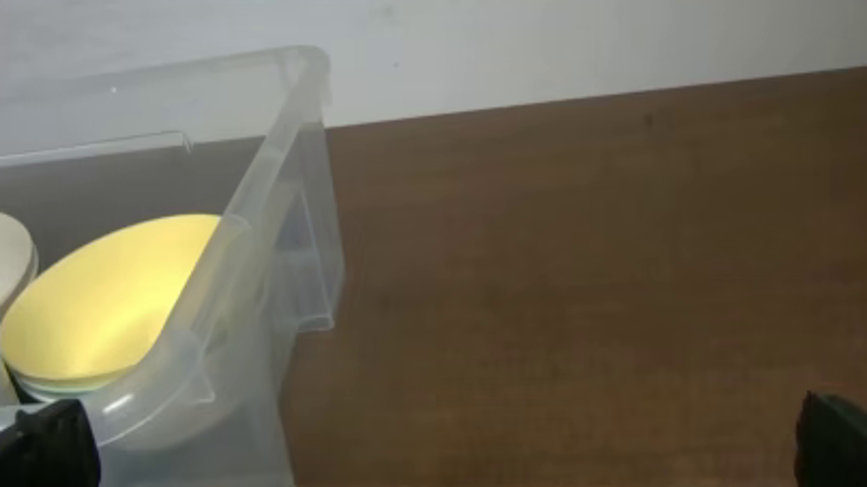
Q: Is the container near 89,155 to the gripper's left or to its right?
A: left
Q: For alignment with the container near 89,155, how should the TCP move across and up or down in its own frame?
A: left 21.1 cm / down 9.0 cm
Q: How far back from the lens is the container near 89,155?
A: about 42.5 cm
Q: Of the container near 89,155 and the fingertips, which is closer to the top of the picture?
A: the container near 89,155
